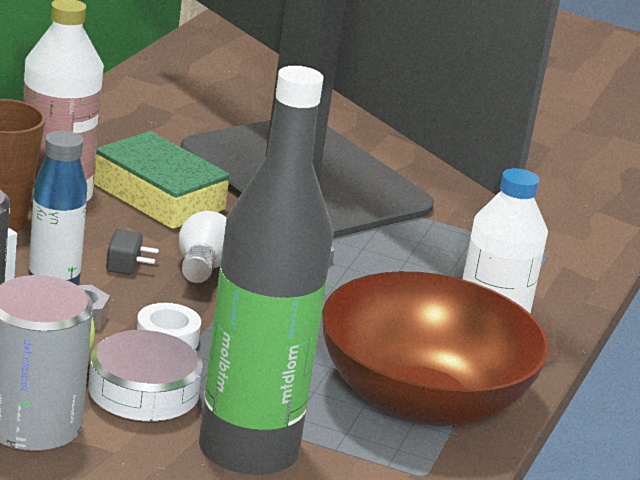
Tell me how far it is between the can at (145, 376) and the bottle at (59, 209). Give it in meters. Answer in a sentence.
The direct distance between the can at (145, 376) and the bottle at (59, 209) works out to 0.19 meters.

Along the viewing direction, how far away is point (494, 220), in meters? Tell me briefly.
In camera coordinates, point (494, 220) has a depth of 1.50 meters.

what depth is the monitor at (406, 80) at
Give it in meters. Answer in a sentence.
Relative to the camera, the monitor at (406, 80) sits at a depth of 1.63 meters.

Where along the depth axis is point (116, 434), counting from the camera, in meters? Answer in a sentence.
In this image, the depth of point (116, 434) is roughly 1.36 meters.

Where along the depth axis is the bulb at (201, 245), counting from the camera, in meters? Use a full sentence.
The distance from the camera to the bulb at (201, 245) comes out to 1.56 meters.

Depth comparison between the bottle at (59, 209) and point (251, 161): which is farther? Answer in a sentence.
Of the pair the bottle at (59, 209) and point (251, 161), the one farther out is point (251, 161).

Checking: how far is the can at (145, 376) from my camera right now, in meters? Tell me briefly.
The depth of the can at (145, 376) is 1.37 meters.

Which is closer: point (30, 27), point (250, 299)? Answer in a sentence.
Of the two, point (30, 27) and point (250, 299), the one nearest the camera is point (250, 299).

